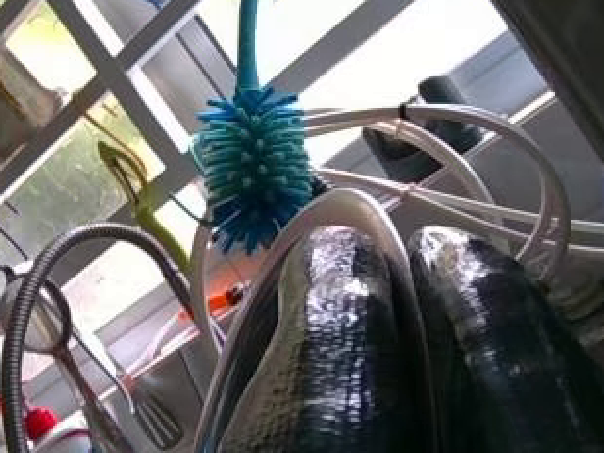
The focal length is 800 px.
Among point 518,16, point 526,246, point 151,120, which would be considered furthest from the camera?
point 151,120

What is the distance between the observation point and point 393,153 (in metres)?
0.619

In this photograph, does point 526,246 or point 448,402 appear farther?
point 526,246

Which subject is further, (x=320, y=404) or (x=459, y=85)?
(x=459, y=85)

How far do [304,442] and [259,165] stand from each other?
1.159 feet

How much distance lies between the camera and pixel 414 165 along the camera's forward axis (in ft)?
1.971

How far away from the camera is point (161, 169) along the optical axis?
2.294ft

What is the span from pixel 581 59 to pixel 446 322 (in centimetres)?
22.4

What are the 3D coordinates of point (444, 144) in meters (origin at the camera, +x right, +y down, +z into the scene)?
(0.104, -0.060, 0.565)

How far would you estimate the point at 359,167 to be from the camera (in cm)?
66.4

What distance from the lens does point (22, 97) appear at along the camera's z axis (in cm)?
72.9

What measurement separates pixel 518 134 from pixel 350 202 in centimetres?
30.8

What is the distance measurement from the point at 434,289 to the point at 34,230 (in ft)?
2.536

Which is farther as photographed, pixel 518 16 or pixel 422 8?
pixel 422 8

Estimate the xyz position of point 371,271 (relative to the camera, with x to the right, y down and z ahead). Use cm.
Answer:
(0.7, 0.5, 8.1)

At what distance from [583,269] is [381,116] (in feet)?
0.595

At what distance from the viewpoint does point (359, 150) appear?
65.9 cm

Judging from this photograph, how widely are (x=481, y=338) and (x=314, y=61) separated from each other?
55.4 cm

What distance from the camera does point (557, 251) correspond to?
0.390m

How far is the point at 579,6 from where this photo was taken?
0.260 m

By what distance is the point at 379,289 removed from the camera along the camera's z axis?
0.254 feet

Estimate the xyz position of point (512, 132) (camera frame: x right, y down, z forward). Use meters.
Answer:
(0.111, -0.050, 0.405)

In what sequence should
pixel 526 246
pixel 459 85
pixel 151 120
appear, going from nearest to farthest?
pixel 526 246, pixel 459 85, pixel 151 120
